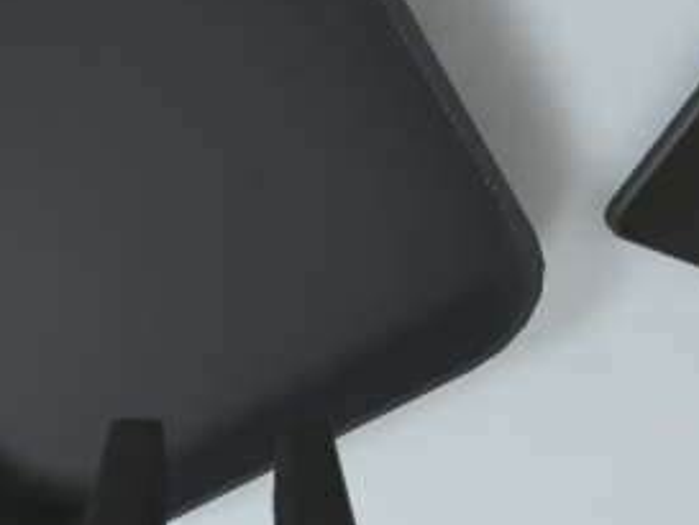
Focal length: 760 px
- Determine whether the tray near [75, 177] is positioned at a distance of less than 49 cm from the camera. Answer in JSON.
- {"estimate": true}
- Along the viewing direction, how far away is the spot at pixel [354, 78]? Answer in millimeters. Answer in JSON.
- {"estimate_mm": 237}
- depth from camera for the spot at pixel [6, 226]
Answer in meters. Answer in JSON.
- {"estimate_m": 0.244}
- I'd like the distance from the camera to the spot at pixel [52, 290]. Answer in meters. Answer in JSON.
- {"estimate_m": 0.261}
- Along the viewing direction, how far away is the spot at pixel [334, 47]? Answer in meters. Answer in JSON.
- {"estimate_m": 0.230}
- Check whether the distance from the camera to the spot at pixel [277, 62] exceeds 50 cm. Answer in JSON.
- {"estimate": false}
